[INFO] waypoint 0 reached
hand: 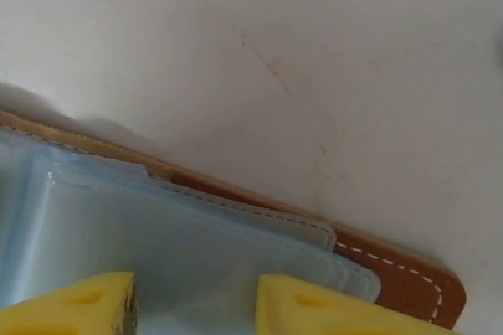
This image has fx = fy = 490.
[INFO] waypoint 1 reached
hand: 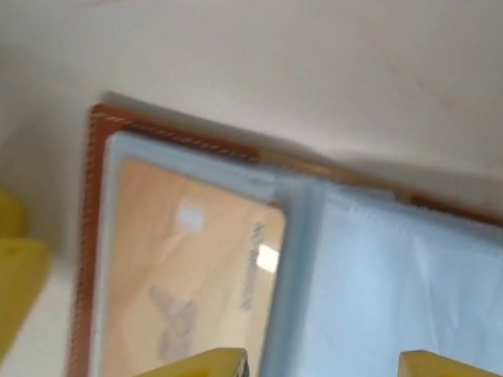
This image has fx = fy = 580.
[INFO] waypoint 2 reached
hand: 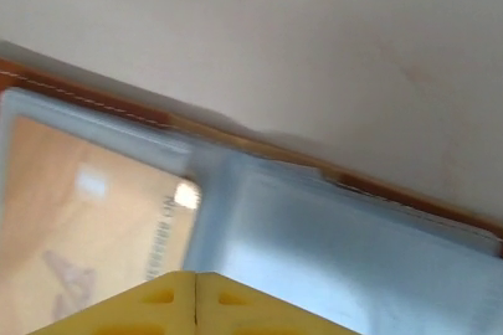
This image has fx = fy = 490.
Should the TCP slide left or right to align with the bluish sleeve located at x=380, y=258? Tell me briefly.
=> My answer: right.
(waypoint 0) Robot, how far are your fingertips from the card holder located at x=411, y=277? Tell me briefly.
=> Estimated at 40 mm.
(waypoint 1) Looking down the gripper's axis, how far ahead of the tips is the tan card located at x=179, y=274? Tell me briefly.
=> Around 68 mm forward.
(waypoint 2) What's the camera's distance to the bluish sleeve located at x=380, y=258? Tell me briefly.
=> 108 mm, roughly.
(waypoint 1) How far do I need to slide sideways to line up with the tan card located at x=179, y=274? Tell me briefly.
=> For the tan card located at x=179, y=274: 42 mm left.
